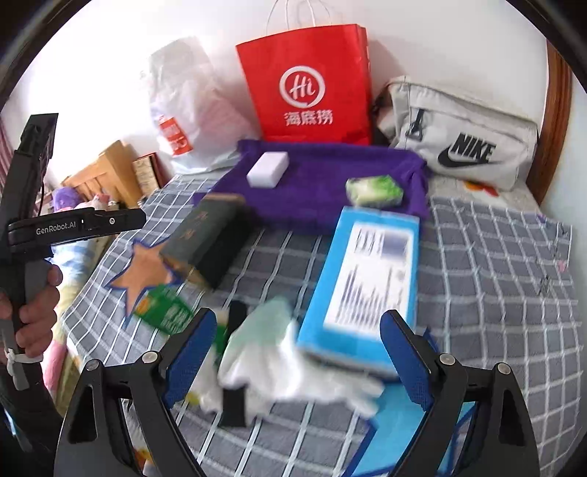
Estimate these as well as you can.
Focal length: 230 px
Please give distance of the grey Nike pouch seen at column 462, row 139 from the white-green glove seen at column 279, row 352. 42.1 cm
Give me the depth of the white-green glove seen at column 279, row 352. 17.1 cm
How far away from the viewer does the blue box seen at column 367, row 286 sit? 18.2 cm
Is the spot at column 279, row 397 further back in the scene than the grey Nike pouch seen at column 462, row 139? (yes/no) No
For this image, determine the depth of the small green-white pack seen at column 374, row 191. 29.7 cm
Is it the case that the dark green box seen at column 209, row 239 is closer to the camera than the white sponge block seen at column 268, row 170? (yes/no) Yes
